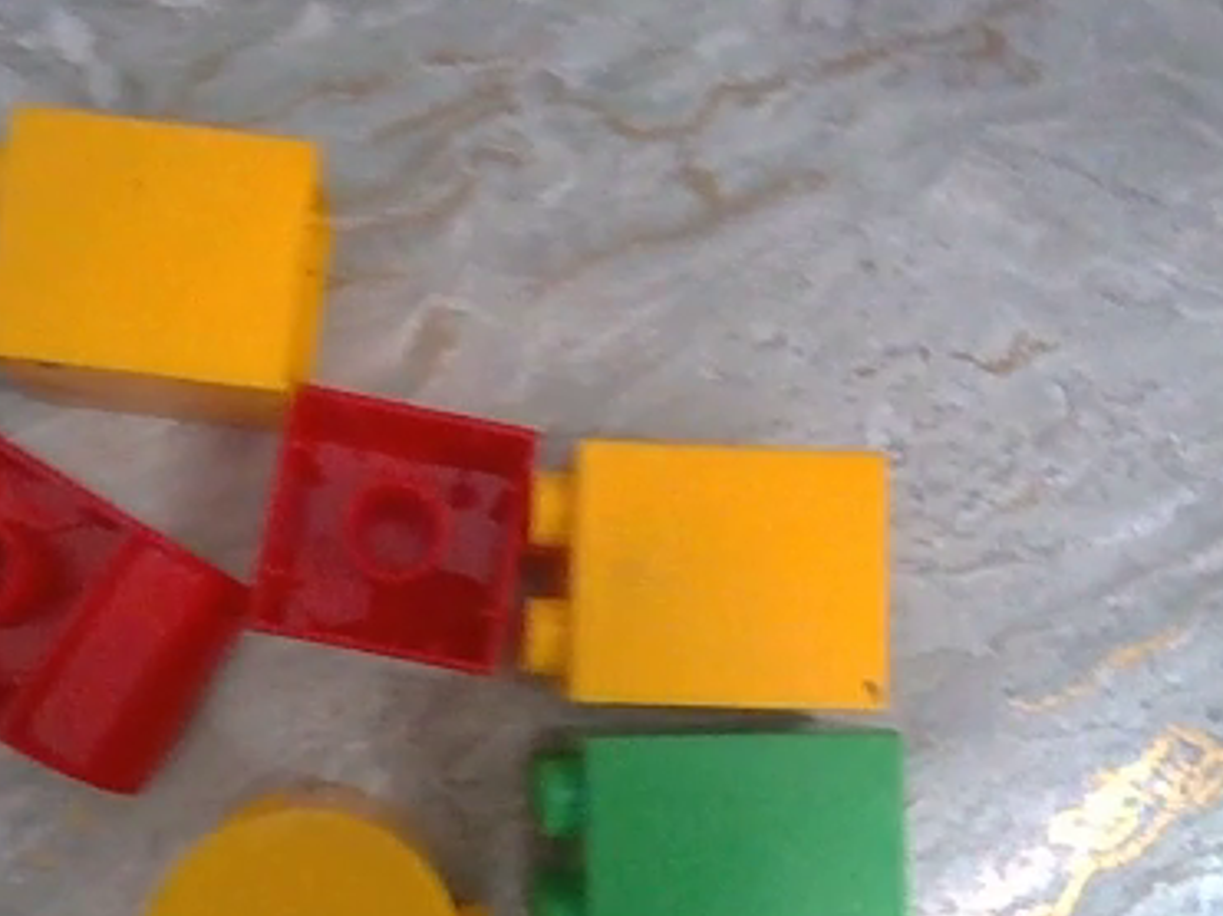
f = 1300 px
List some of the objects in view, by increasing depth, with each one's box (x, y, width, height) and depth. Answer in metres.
- yellow toy block: [524, 442, 366, 266]; 0.155 m
- red toy block: [251, 386, 286, 286]; 0.167 m

